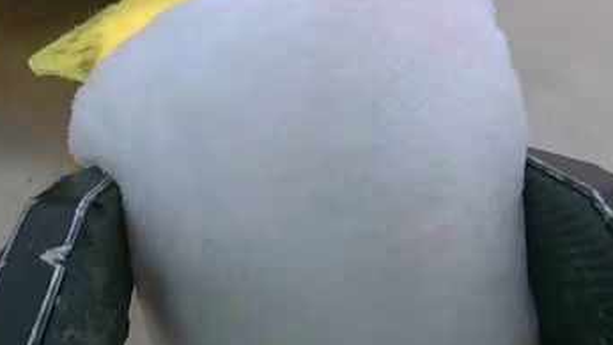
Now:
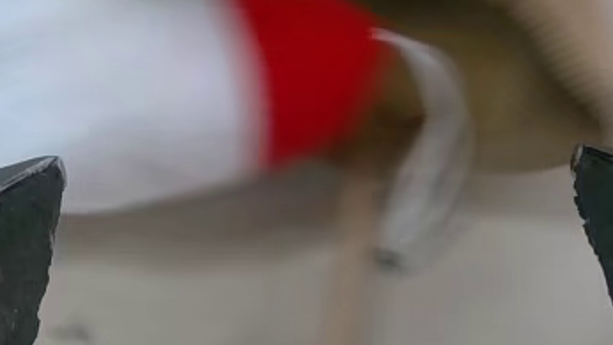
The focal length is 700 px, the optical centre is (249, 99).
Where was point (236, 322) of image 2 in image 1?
hidden
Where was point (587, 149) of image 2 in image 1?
on the gripper
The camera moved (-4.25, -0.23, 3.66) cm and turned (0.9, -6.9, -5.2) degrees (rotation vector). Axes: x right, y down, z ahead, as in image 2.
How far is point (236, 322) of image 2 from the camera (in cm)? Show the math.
Match in image 1: hidden, so can't triangulate
Depth ≈ 15.2 cm
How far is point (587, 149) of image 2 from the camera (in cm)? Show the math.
Match in image 1: it moves with the camera, so can't triangulate
Depth ≈ 9.9 cm
